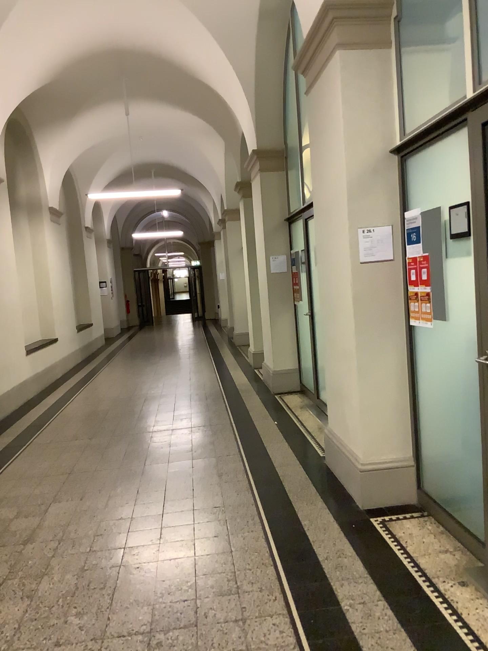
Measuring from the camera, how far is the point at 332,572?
2643 millimetres

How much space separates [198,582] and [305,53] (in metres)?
3.14

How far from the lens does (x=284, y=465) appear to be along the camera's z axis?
415 cm

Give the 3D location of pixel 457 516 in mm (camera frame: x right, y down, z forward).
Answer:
(1226, 1129, 3082)

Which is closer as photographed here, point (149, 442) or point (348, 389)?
point (348, 389)

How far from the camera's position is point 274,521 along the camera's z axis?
324 centimetres

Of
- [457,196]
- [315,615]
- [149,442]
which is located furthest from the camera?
[149,442]

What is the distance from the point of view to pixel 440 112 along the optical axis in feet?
8.74

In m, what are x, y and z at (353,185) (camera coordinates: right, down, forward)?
(0.67, -0.80, 3.27)

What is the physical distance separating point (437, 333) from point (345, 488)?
1225 millimetres

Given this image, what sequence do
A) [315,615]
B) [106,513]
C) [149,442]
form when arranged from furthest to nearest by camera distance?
[149,442] → [106,513] → [315,615]

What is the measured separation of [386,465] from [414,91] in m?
2.31

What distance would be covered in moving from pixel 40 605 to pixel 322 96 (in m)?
3.21

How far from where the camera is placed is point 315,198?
12.4 feet

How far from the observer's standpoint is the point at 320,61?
330cm

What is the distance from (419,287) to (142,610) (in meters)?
2.27

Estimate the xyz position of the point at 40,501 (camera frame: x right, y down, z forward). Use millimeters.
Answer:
(-1435, 1295, 3830)

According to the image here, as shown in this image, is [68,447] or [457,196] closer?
[457,196]

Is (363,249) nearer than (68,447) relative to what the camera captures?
Yes

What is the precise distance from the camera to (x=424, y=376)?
11.2 ft

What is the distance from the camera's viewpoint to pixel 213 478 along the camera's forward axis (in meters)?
3.99

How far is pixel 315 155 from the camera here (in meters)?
3.64

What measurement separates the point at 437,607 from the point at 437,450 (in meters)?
1.28
